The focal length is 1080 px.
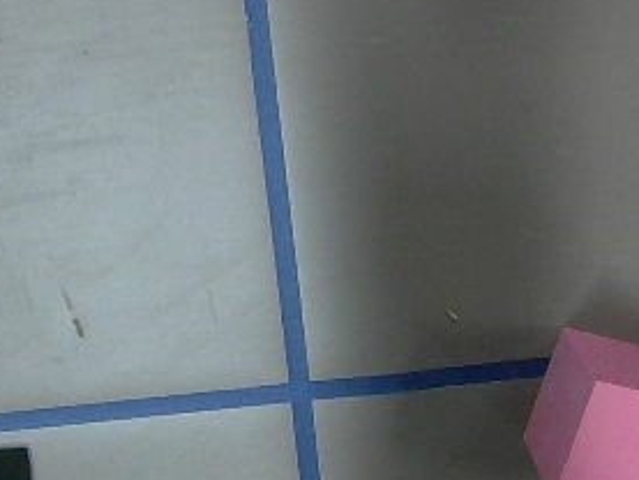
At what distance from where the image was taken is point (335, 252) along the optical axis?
499 mm

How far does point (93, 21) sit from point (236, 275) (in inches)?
5.20

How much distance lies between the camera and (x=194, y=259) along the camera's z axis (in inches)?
19.67

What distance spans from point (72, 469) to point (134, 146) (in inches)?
6.55

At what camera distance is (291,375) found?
1.696 ft

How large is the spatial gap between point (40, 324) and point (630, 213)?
279 mm

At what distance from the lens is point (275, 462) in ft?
1.741

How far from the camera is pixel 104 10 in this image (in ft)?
1.526

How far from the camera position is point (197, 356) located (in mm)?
514

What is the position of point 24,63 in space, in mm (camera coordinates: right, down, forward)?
(-131, -78, 471)

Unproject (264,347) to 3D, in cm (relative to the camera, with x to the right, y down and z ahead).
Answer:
(-2.6, 5.1, 51.3)

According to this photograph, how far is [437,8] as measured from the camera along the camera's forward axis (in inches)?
18.40

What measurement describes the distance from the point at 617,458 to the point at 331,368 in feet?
0.442

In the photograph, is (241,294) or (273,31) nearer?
(273,31)

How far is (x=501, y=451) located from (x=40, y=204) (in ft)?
0.819

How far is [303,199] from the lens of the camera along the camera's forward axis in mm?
492

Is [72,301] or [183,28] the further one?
[72,301]

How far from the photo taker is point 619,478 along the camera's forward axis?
1.529 ft

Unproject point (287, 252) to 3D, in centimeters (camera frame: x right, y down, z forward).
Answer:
(-1.5, 0.6, 49.9)

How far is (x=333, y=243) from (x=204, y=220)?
0.060m
